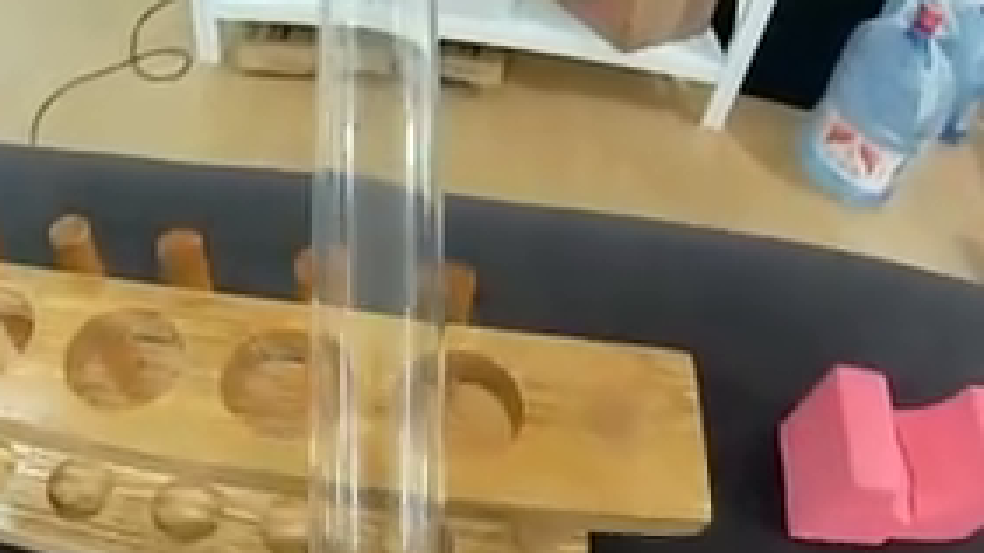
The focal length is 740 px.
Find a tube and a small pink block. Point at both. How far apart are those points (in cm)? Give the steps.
Tube: at (379, 218), depth ≈ 10.9 cm
Small pink block: at (838, 439), depth ≈ 18.6 cm
Gap in the image plane ≈ 14.0 cm
Depth gap = 18.6 − 10.9 = 7.7 cm
Straight-line distance = √(gap in the image plane² + depth gap²) = √(14.0² + 7.7²) = 16.0 cm
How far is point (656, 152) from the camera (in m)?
1.459
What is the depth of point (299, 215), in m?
0.260
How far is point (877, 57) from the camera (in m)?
1.216
